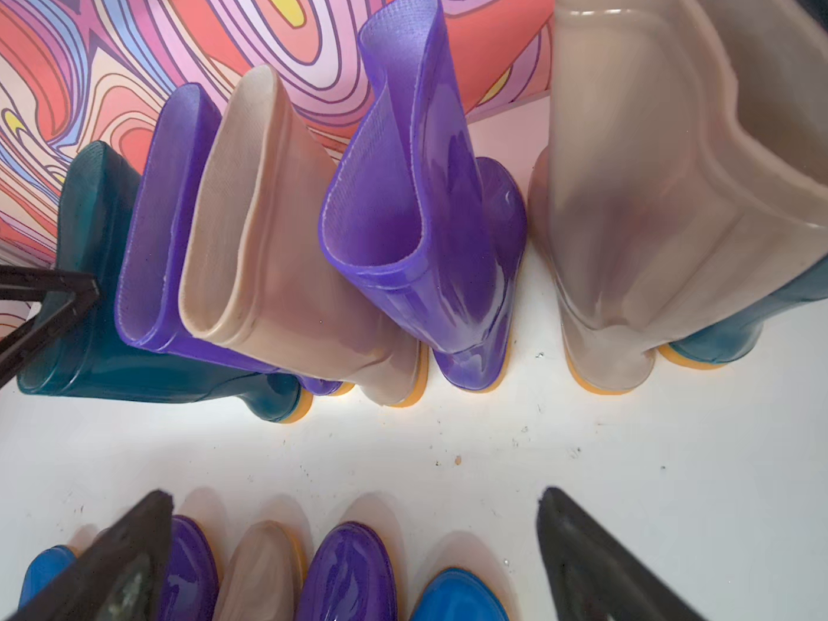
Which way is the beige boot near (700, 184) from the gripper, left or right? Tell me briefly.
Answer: Right, I think.
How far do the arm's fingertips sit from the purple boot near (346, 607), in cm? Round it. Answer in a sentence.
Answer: I estimate 27 cm.
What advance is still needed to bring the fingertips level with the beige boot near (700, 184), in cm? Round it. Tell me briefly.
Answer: 7 cm or so.
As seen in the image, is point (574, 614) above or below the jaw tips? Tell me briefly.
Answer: Point (574, 614) appears below the jaw tips in the image.
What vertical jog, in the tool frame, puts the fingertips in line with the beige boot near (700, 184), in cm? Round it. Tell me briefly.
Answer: Roughly 6 cm up.
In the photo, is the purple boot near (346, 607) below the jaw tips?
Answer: Yes.
